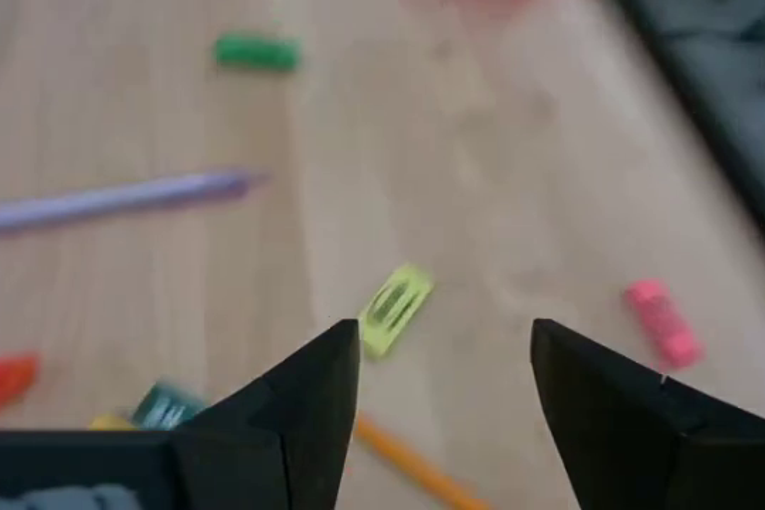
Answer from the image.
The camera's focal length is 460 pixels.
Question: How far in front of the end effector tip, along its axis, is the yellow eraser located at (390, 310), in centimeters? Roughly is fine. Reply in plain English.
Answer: Still 10 centimeters.

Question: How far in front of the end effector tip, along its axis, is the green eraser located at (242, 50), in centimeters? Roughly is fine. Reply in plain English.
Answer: Still 20 centimeters.

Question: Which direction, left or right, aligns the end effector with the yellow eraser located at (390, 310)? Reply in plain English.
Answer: From what I can see, left.

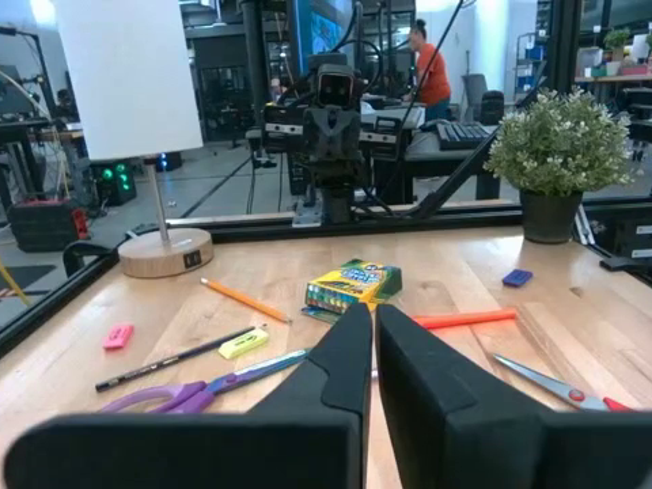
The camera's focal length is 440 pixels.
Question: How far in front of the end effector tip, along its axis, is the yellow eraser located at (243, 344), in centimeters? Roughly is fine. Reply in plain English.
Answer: Still 29 centimeters.

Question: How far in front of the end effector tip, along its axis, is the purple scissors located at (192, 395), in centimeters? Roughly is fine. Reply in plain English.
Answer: Still 21 centimeters.

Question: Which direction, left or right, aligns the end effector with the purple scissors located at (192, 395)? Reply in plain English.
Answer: From what I can see, left.

